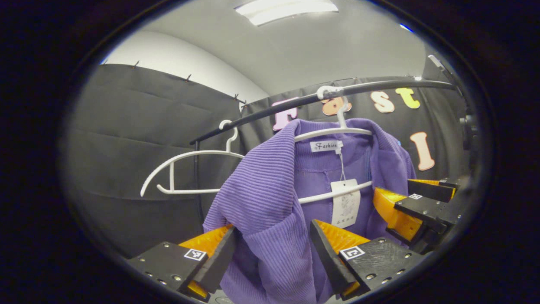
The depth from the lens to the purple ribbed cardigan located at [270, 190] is 119 millimetres.
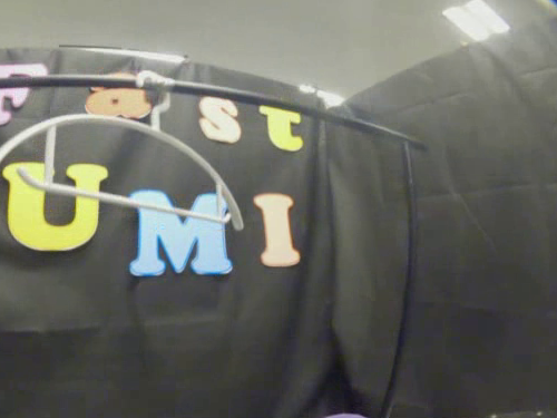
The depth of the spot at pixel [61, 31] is 2083 millimetres.
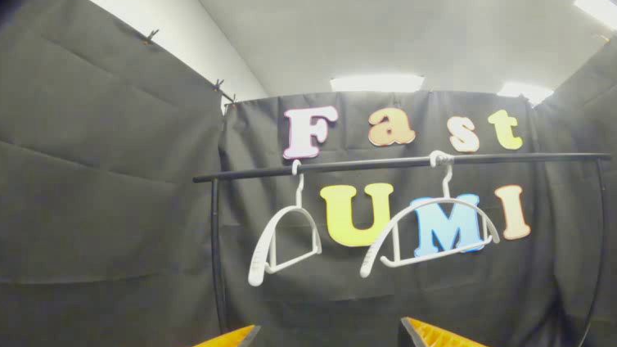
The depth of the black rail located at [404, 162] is 440 millimetres.
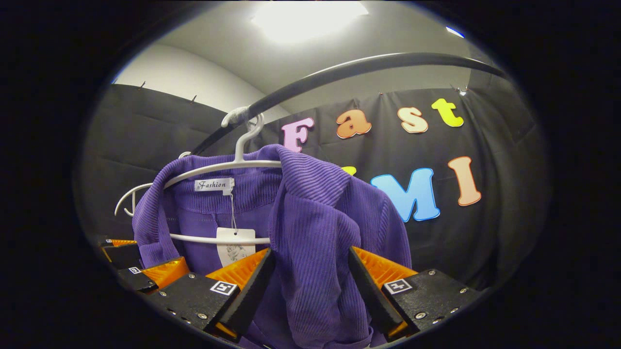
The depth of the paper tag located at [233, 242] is 150 millimetres.
